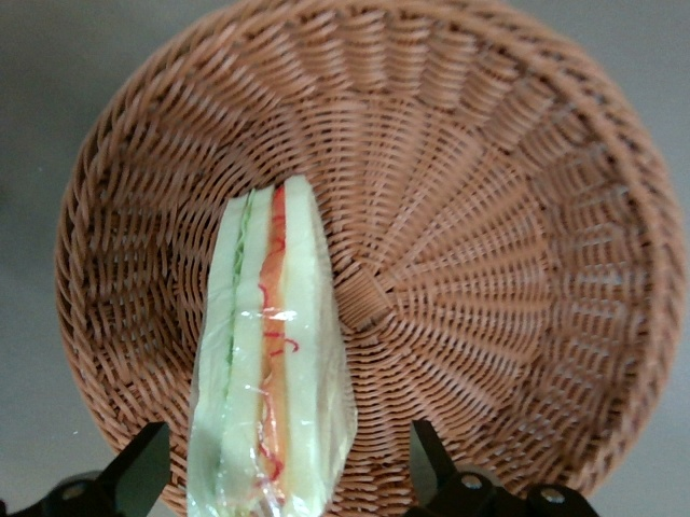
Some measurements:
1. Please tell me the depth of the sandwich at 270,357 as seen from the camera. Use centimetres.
around 15.8 centimetres
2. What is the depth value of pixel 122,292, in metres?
around 0.219 metres
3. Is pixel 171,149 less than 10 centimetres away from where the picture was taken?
no
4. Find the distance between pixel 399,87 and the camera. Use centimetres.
around 20.6 centimetres
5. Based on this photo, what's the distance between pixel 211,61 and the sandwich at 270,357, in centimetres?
around 12.8 centimetres
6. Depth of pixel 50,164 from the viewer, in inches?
around 9.5 inches
